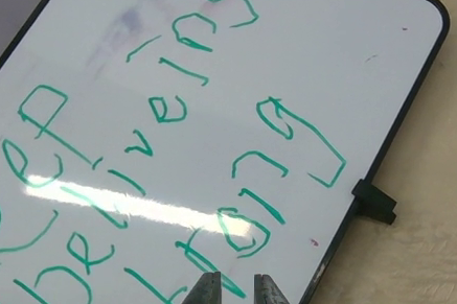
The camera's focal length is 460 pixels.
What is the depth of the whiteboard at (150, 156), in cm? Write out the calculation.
Actual size ≈ 29.6 cm
Opposite edges: (5, 53), (318, 276)
Size in pixels = √((318 − 5)² + (276 − 53)²) = 384 px
Depth = focal length × actual size ÷ size in pixels = 460 × 29.6 ÷ 384 = 35.5 cm
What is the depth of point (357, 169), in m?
0.330
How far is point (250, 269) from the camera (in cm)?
31.7
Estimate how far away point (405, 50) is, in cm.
34.8
